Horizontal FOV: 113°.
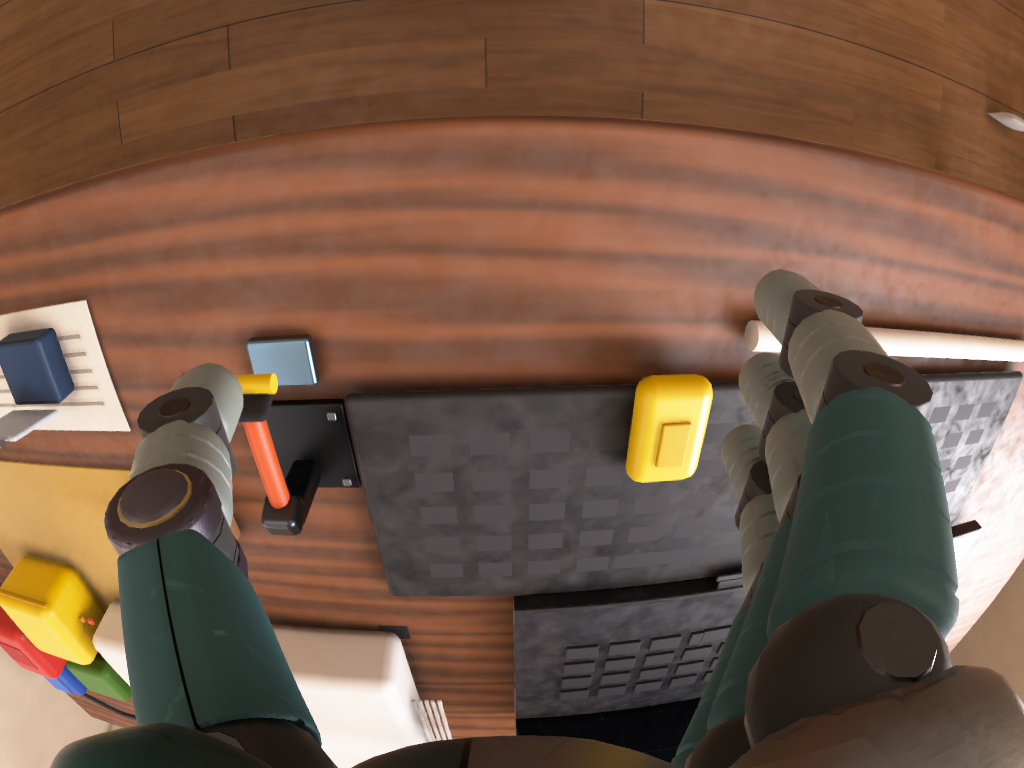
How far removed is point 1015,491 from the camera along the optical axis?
0.801 m

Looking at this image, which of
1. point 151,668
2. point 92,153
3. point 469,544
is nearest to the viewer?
point 151,668

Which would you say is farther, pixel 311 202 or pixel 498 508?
pixel 498 508

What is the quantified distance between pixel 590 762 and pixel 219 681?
7.2 centimetres

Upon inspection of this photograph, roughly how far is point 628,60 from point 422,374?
3.121 feet

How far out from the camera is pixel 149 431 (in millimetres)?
146

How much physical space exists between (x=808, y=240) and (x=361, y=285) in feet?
1.659

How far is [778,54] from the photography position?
1016 millimetres

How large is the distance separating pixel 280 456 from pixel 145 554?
56.1 centimetres

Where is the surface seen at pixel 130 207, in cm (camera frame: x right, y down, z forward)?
(-43.5, -20.1, 46.0)

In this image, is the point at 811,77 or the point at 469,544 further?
the point at 811,77

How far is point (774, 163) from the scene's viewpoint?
47.7 cm

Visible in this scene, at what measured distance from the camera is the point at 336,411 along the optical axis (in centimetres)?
58.6

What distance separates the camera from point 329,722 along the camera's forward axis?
2.565 ft

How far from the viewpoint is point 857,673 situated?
0.144 feet

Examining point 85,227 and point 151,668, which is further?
point 85,227

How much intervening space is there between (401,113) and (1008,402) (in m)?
1.396

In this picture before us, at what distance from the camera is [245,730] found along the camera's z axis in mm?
68

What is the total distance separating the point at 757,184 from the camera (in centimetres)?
48.9

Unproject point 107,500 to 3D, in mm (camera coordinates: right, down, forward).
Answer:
(-664, 191, 661)

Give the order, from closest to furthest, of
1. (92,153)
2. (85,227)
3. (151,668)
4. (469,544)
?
(151,668) → (85,227) → (469,544) → (92,153)

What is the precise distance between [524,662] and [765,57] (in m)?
1.451

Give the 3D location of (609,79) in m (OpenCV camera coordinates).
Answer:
(0.228, -0.712, 1.062)
